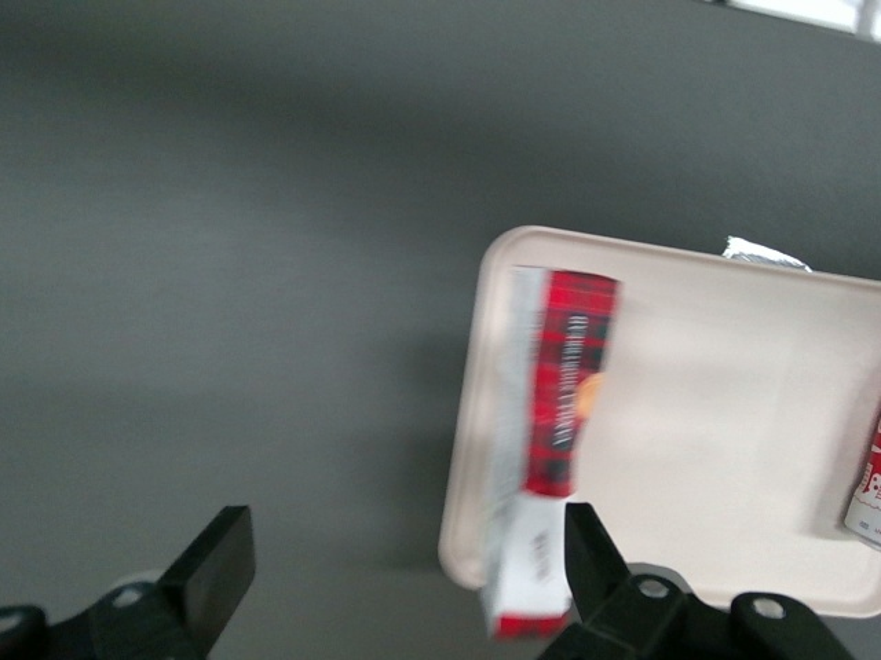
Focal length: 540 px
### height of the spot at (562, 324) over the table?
10.1 cm.

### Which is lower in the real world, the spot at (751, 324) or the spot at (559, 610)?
The spot at (751, 324).

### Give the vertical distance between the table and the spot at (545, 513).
10.3 cm.

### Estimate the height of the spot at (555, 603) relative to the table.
10.1 cm.

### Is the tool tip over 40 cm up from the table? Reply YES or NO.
NO.

